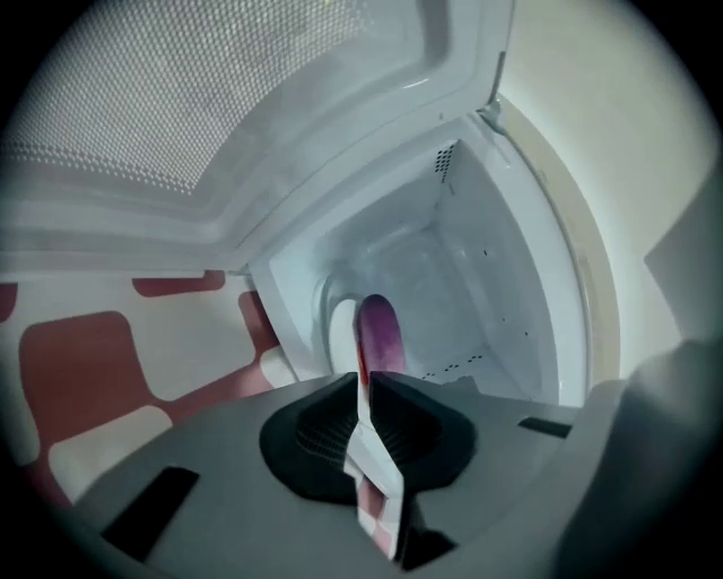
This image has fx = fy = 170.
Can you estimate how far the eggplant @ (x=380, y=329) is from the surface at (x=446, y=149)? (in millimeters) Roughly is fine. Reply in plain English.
~168 mm
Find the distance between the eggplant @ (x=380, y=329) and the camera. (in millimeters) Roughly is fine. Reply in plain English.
Around 173 mm.
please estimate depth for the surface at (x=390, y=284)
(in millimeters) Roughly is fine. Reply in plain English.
362 mm, roughly.
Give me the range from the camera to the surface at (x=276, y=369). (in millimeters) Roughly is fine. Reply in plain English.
157 mm or so.
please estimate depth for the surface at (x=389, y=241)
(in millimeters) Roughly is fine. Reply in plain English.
The surface at (x=389, y=241) sits about 335 mm away.
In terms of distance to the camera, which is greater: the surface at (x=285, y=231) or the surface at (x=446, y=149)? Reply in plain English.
The farther one is the surface at (x=285, y=231).
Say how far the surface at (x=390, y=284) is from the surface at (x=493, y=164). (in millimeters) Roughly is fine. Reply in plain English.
Roughly 293 mm in a straight line.
